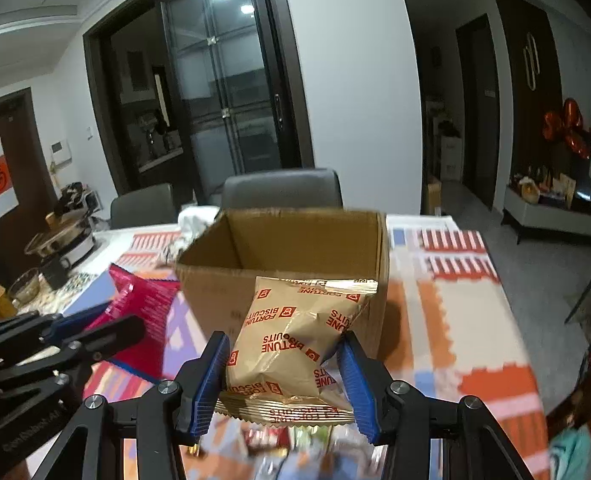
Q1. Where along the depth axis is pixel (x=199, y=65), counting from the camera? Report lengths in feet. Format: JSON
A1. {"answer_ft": 4.3}

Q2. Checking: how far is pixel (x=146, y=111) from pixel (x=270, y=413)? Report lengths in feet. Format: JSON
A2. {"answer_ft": 11.3}

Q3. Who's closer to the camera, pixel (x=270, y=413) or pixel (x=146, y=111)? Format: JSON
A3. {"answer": "pixel (x=270, y=413)"}

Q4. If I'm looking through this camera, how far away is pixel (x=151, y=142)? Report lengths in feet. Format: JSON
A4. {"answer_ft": 8.8}

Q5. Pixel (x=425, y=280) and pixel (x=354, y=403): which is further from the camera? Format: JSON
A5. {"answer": "pixel (x=425, y=280)"}

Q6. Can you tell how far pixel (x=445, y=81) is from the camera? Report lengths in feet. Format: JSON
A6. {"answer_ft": 8.7}

